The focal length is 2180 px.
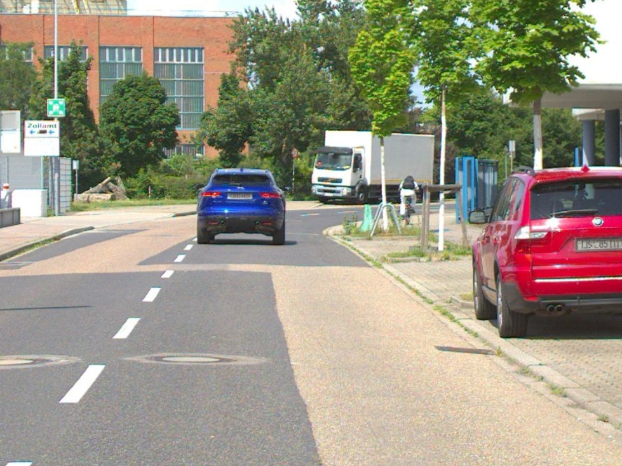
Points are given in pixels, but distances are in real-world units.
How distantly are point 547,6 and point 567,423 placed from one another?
11710mm

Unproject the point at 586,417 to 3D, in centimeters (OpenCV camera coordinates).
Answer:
(192, 128, 1525)

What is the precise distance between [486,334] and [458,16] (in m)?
17.2

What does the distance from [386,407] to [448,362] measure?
164 inches

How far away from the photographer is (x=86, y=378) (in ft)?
55.3

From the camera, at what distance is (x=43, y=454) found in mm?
12026

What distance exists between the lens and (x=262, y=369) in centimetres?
1787

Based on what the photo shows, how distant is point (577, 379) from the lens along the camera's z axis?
17756 millimetres

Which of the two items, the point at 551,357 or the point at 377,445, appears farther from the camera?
the point at 551,357

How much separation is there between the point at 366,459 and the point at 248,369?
580 centimetres

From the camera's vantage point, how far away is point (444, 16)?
130 feet

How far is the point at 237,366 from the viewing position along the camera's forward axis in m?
18.2

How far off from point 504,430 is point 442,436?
67 cm

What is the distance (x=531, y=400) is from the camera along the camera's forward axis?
16181 mm

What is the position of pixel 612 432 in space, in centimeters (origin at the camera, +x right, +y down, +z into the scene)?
(196, 129, 1420)

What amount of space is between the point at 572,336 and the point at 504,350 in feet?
4.89

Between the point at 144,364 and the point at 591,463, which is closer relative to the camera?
the point at 591,463

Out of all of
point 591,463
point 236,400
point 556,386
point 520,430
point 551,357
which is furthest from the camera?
point 551,357

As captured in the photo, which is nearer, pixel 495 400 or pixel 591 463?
pixel 591 463

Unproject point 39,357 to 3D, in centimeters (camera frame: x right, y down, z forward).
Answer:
(-238, 109, 1908)

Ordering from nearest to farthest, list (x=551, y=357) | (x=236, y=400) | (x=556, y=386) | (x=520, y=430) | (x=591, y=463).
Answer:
(x=591, y=463) → (x=520, y=430) → (x=236, y=400) → (x=556, y=386) → (x=551, y=357)

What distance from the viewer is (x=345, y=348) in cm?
2042

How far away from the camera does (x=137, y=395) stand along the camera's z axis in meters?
15.7
